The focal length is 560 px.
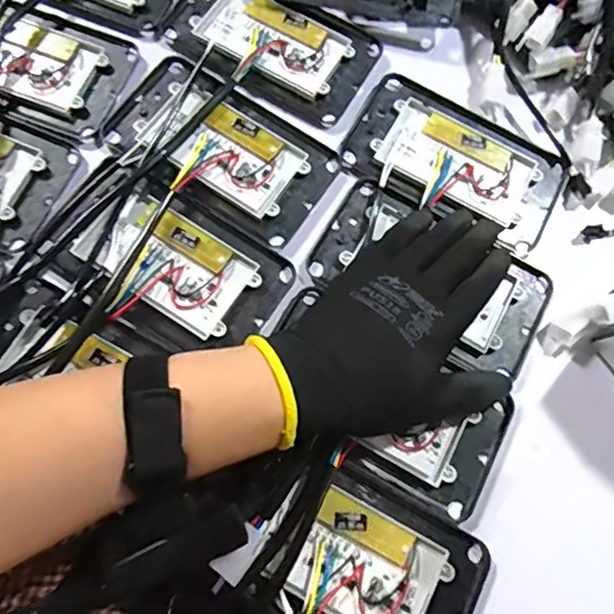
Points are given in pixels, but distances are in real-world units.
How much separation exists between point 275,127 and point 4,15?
21.1 cm

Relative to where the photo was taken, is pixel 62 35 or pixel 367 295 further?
pixel 62 35

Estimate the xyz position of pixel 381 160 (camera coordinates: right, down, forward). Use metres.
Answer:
(0.054, -0.107, 0.400)

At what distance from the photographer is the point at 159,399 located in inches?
10.54

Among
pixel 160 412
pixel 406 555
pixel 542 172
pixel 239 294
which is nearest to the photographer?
pixel 160 412

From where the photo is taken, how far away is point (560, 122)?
42.0 cm

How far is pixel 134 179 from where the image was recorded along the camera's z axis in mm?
380

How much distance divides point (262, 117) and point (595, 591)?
1.221 feet

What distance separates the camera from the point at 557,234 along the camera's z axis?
0.401m

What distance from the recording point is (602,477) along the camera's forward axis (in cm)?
35.9

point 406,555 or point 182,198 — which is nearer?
point 406,555

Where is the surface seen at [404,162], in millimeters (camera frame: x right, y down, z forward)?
(71, -105, 400)

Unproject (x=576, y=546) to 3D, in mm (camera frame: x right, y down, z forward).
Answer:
(160, 141, 338)

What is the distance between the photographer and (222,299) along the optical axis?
0.370 metres

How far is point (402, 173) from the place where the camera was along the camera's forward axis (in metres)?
0.397

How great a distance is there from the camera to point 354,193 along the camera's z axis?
1.308 feet

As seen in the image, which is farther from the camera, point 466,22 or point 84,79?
point 466,22

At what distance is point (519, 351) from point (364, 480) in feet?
0.438

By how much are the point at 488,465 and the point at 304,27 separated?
0.345m

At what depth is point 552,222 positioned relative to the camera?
402mm

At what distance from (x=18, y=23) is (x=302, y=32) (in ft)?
0.678

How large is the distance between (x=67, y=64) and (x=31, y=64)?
0.024 m

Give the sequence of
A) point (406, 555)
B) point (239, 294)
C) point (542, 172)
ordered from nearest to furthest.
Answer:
1. point (406, 555)
2. point (239, 294)
3. point (542, 172)
